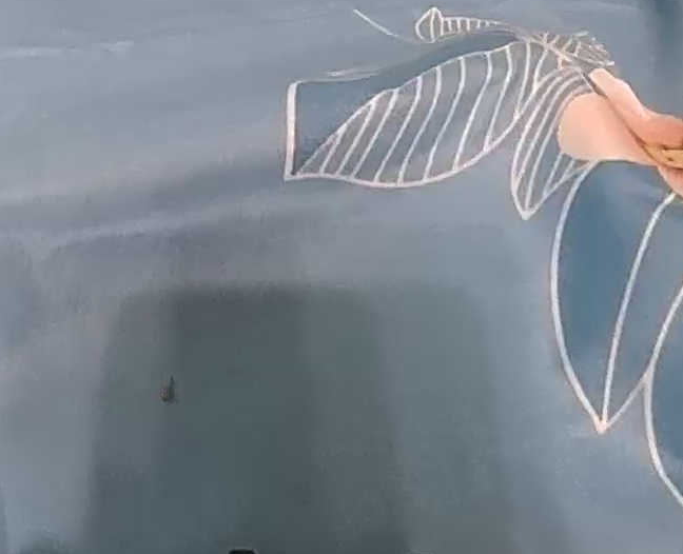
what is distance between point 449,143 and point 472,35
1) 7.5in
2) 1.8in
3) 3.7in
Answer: 3)
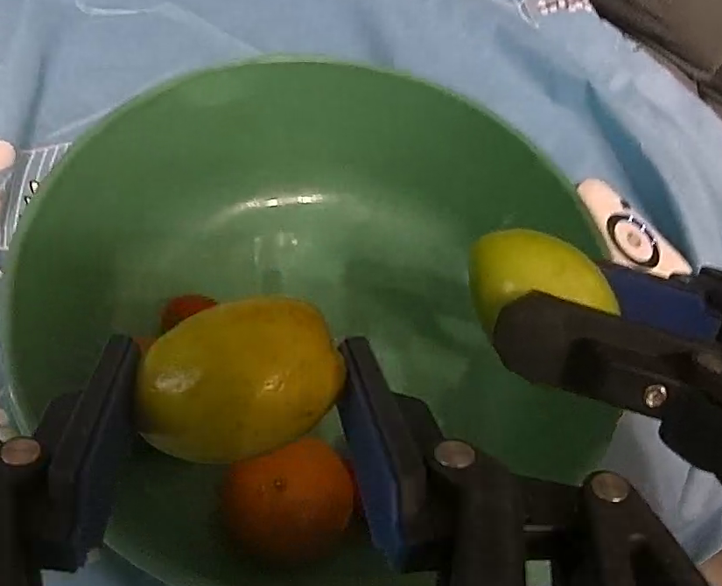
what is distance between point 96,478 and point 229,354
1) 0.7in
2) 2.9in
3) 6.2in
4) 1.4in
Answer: 4)
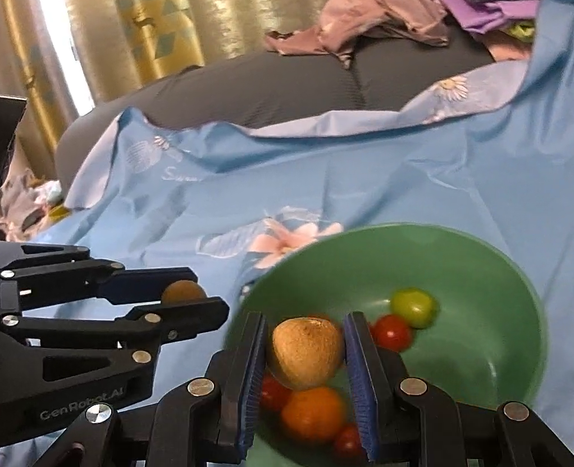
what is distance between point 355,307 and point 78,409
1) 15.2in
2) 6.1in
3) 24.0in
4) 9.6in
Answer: 4)
